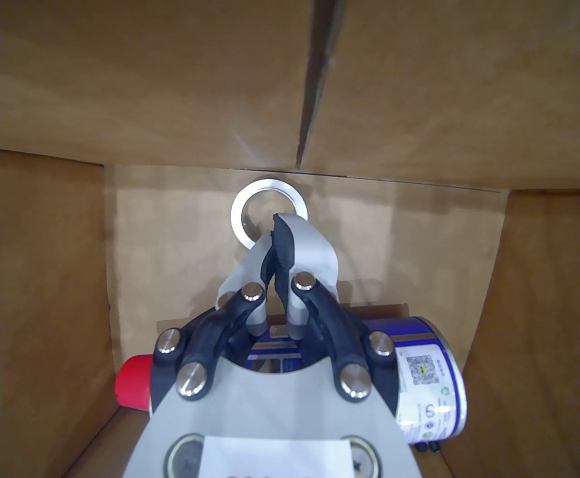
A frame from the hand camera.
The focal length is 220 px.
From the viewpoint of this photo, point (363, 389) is 5 cm away.
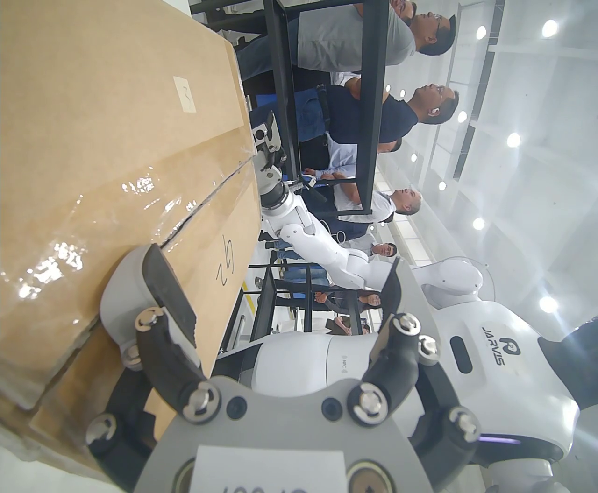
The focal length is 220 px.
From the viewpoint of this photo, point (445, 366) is 39 cm away.
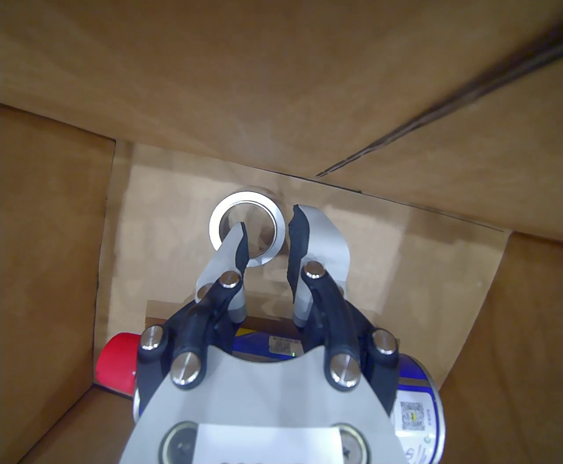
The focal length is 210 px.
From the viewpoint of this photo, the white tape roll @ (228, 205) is 14 cm away.
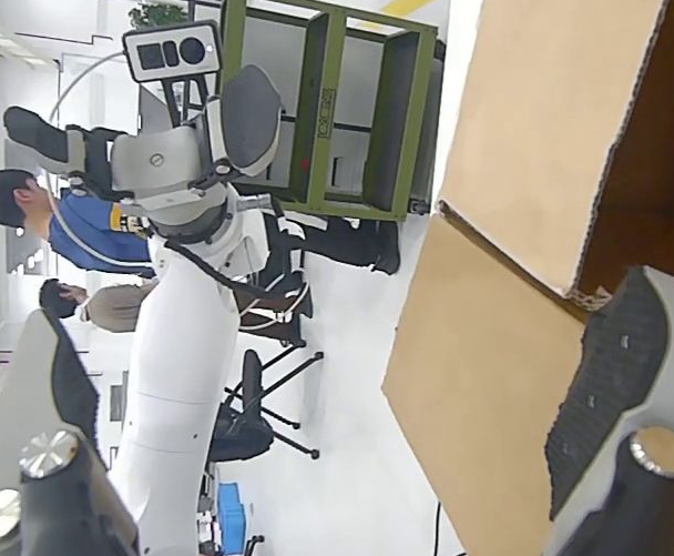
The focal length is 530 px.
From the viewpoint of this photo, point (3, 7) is 565 cm away.
